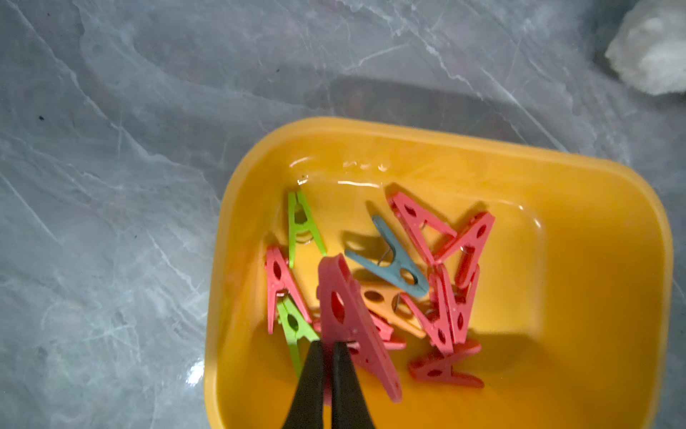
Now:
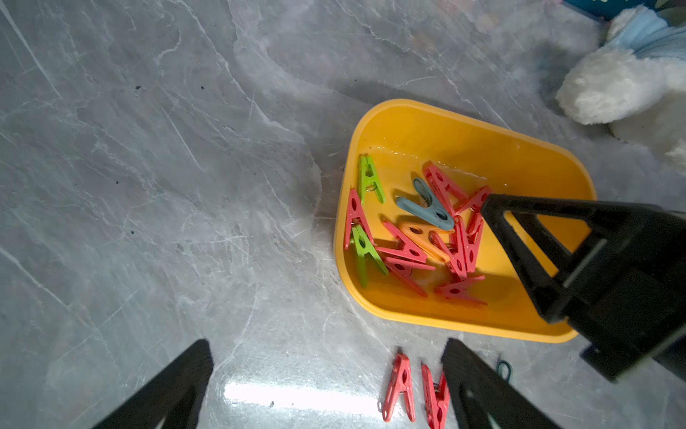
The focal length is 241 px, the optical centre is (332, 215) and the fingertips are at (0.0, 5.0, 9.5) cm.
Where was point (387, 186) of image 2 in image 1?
[332, 228]
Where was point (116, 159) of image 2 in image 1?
out of view
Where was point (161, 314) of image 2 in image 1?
out of view
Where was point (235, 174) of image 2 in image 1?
[108, 240]
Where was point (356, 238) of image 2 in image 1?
[284, 318]
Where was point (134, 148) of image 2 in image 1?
out of view
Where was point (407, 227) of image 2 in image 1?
[362, 292]
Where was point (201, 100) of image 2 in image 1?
[42, 139]
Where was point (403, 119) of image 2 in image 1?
[333, 142]
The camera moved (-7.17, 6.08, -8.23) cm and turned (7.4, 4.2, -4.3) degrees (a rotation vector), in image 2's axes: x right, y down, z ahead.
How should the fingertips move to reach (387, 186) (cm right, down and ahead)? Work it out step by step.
In image 1: (332, 228)
Lens distortion: small
Without the rotation = (332, 228) rotated by (-7.4, -4.2, 4.3) degrees = (312, 259)
Disparity in x = 312 - 387 = -75 px
Pixels from centre = 312 - 332 = -20 px
Depth = (focal length * move right - pixels from centre * move ahead) / disparity = (241 * (-7.17) - (-20) * (-8.23)) / (-75) = (-1727.97 - 164.6) / (-75) = -1892.57 / (-75) = 25.2 cm
Right of the camera = (x - centre x) * depth / focal length = (387 - 332) * 25.2 / 241 = 5.8 cm
Down from the camera = (y - centre y) * depth / focal length = (186 - 215) * 25.2 / 241 = -3.0 cm
Offset = (right, down, depth) - fingertips = (5.8, -3.0, 25.2) - (0.0, 5.0, 9.5) = (5.8, -8.0, 15.7) cm
Between the fingers? no
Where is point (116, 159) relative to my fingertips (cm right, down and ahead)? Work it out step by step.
In image 1: out of view, so can't triangulate
Depth by eye: about 21.1 cm
Right of the camera: about -19.0 cm
Down from the camera: about -4.6 cm
Offset = (right, down, depth) - fingertips = (-19.0, -4.6, 21.1) - (0.0, 5.0, 9.5) = (-19.0, -9.6, 11.6) cm
Between the fingers? no
